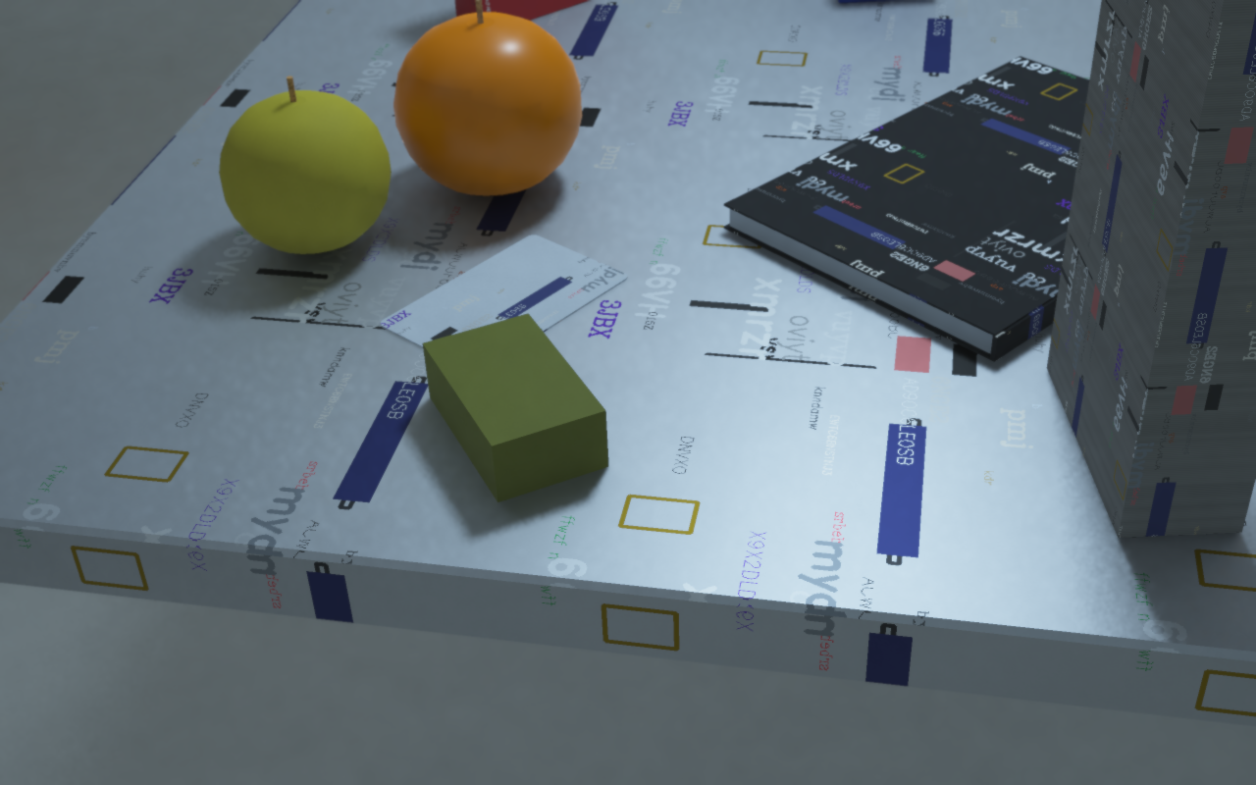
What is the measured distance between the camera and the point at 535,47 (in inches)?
25.26

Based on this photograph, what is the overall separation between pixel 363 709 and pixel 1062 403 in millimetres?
1012

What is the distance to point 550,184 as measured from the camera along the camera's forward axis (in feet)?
2.250

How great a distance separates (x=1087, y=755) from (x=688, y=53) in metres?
0.831

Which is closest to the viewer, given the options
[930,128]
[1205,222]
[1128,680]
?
[1205,222]

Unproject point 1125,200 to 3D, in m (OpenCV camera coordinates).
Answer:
(0.148, -0.057, 0.464)

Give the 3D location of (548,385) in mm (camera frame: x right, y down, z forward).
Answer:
(-27, -2, 523)

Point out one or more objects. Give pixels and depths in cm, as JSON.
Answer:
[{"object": "block", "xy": [516, 406], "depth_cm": 51.4}, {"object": "book", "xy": [942, 207], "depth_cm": 63.4}]

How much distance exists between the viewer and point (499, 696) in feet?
4.719

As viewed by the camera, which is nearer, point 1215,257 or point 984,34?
point 1215,257

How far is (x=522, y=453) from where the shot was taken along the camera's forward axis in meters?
0.505

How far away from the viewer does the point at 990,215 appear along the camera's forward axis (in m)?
0.628

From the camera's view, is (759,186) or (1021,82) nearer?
(759,186)

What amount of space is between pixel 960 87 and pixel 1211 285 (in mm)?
312

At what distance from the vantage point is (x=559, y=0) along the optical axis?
84.1 centimetres

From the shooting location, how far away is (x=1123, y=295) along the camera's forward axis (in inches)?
18.53

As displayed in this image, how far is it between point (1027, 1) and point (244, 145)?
0.440 m

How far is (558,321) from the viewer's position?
0.596 metres
